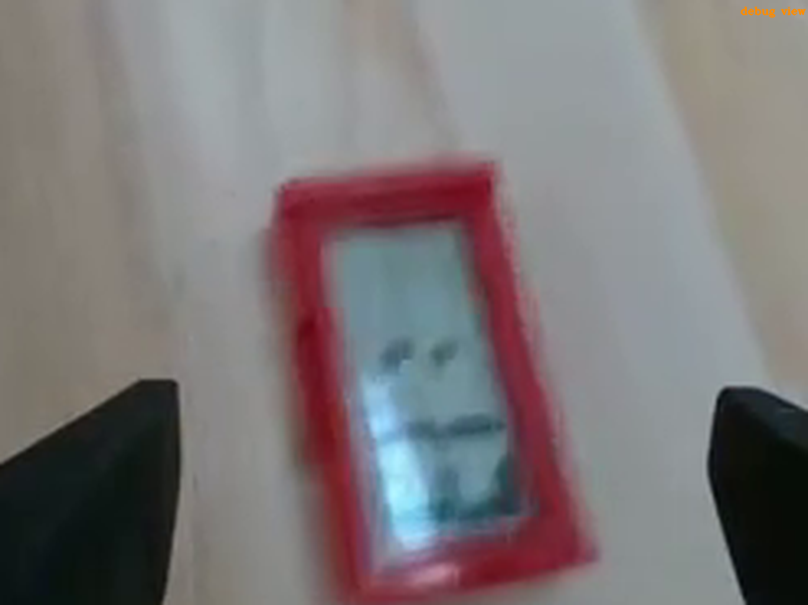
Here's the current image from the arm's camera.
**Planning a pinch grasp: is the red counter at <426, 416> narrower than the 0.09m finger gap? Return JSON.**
{"value": true}

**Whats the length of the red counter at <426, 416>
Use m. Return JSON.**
{"value_m": 0.062}

